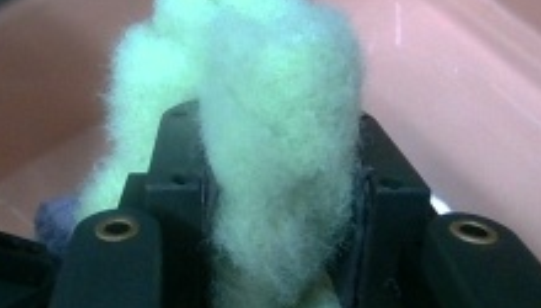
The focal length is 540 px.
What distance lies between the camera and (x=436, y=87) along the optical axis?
0.23m

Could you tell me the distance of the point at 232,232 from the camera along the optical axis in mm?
77

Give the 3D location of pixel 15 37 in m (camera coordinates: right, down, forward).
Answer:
(-0.093, -0.042, 0.184)

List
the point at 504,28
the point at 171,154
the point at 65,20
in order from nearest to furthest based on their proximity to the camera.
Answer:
the point at 171,154
the point at 65,20
the point at 504,28

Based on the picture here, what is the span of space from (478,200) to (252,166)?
0.492ft

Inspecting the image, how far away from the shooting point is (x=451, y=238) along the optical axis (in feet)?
0.24

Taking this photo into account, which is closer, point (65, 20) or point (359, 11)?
point (65, 20)

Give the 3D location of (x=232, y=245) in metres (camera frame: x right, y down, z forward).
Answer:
(-0.006, 0.013, 0.078)

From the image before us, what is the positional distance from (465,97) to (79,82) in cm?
15.8

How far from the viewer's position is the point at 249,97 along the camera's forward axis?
0.07 m

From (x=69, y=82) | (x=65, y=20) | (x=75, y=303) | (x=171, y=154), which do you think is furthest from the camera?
(x=69, y=82)

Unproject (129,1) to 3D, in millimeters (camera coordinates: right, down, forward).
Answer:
(-55, -59, 200)

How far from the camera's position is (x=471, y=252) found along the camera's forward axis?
0.227ft

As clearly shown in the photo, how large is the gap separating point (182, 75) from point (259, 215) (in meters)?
0.03

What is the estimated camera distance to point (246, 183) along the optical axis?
0.07 meters

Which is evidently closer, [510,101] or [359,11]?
[510,101]

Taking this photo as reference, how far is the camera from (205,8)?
83 mm

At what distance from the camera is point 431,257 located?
0.234 feet

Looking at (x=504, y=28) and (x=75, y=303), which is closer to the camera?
(x=75, y=303)

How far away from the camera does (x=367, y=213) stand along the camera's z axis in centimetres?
7.9

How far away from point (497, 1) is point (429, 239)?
0.20 meters

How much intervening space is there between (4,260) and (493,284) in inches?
2.89

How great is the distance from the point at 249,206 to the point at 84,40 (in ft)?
0.50
